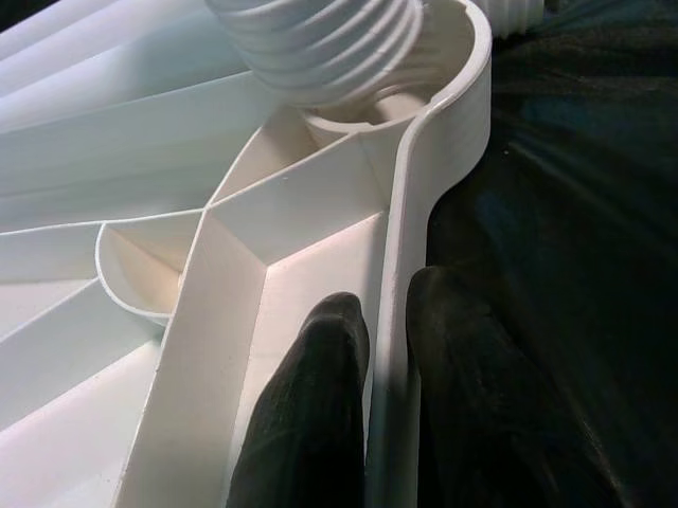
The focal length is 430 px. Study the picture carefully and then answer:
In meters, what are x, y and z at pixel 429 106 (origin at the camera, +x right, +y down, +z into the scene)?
(0.022, -0.039, 0.112)

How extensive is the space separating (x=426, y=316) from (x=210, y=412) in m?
0.082

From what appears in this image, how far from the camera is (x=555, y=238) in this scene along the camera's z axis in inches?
4.91

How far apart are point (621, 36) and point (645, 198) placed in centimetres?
7.6

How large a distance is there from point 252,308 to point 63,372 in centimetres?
8.7

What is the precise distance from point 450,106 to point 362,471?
9.1cm

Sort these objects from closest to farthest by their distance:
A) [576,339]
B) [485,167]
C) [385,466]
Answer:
1. [385,466]
2. [576,339]
3. [485,167]

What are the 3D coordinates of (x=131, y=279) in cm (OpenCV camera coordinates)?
(-8.1, 0.9, 16.2)

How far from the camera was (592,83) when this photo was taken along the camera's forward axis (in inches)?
5.98

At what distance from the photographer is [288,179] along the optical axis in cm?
14.1

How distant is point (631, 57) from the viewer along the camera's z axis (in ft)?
0.492

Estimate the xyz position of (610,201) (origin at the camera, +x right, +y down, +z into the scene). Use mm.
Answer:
(76, -16, 124)

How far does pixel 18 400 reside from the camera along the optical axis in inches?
7.01

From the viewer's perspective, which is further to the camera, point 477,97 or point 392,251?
point 477,97

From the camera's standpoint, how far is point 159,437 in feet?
0.362

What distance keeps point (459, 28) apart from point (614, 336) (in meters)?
0.099

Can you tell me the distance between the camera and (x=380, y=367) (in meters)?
0.080

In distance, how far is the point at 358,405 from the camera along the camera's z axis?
69mm

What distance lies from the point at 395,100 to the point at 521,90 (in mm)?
53

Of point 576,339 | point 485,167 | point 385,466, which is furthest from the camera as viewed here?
point 485,167

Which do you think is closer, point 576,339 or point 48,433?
point 576,339

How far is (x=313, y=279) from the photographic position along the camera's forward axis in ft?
0.510
